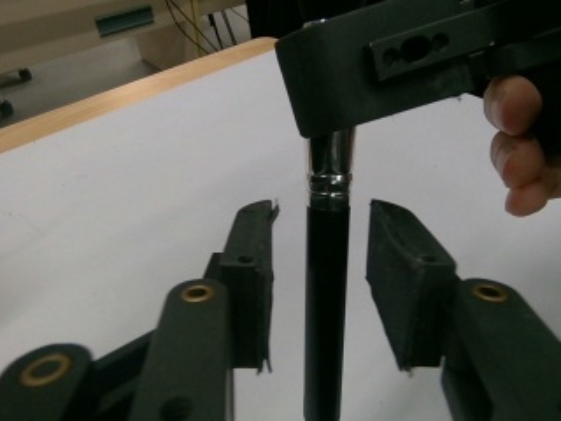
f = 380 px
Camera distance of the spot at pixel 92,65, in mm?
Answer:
1972 mm
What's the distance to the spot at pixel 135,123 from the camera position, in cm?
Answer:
40.3 cm
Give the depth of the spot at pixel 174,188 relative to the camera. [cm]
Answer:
32.5 cm
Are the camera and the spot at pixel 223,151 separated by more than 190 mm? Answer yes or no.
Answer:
yes
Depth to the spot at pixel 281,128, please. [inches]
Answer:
15.3 in
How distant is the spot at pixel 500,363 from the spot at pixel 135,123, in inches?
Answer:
16.2 in
